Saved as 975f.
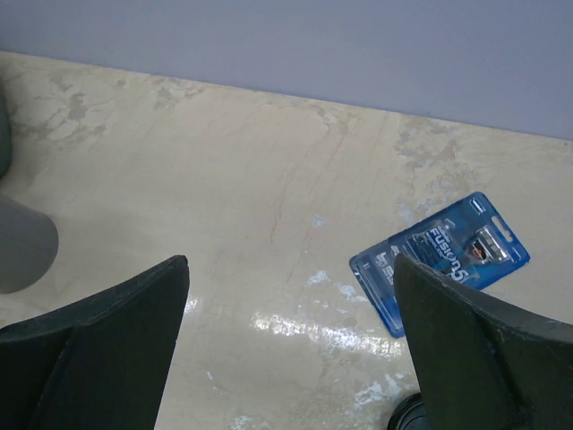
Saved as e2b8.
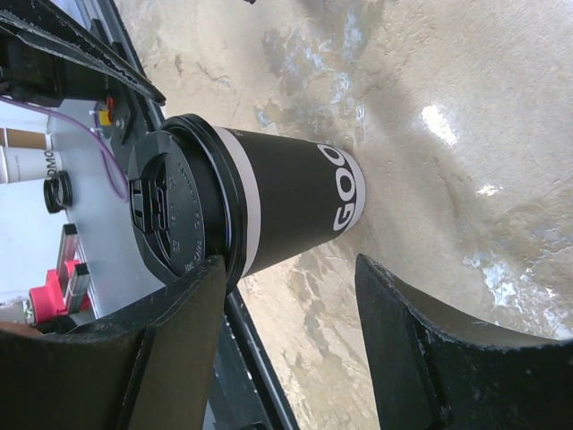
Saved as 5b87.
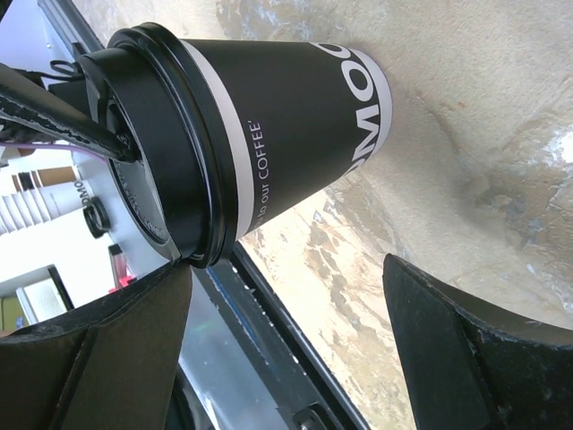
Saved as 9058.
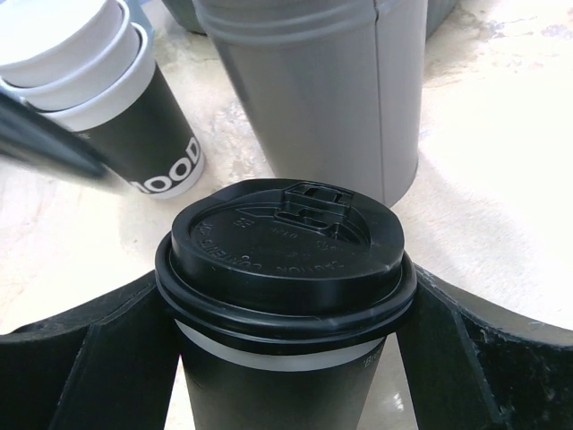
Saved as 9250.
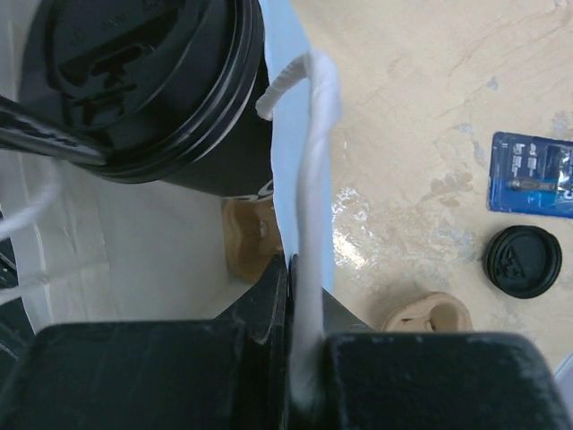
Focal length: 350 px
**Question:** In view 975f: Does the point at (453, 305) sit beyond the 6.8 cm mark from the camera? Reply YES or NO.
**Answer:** YES

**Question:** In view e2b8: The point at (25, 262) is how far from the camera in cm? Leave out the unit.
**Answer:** 202.6

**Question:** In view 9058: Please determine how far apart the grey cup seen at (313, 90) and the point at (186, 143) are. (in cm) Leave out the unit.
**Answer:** 14.9

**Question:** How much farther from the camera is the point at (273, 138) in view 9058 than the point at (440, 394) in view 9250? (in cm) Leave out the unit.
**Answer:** 17.1

